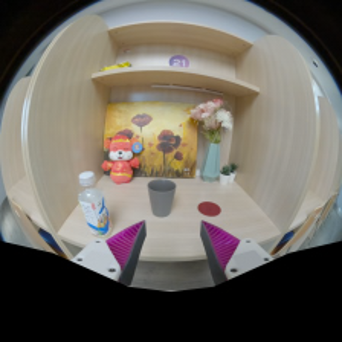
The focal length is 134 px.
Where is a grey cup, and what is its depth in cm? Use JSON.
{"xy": [161, 196], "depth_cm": 37.1}
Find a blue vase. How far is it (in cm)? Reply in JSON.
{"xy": [211, 158], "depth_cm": 63.6}
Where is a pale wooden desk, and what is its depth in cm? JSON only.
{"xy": [168, 229], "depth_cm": 36.7}
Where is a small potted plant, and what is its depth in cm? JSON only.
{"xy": [228, 174], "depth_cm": 65.0}
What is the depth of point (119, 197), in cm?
50.2
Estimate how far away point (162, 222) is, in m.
0.397
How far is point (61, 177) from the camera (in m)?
0.324
